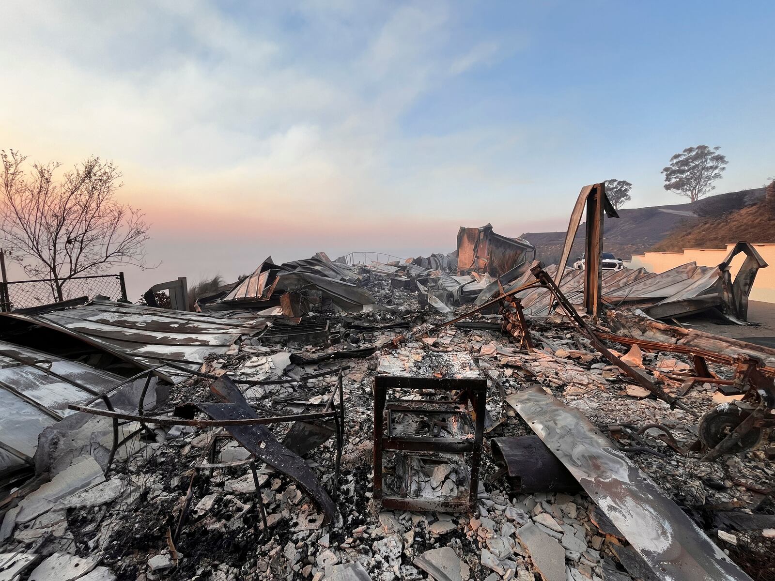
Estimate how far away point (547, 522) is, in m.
2.309
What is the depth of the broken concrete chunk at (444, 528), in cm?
229.5
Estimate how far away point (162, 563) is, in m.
2.033
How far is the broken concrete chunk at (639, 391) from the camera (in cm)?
426.6
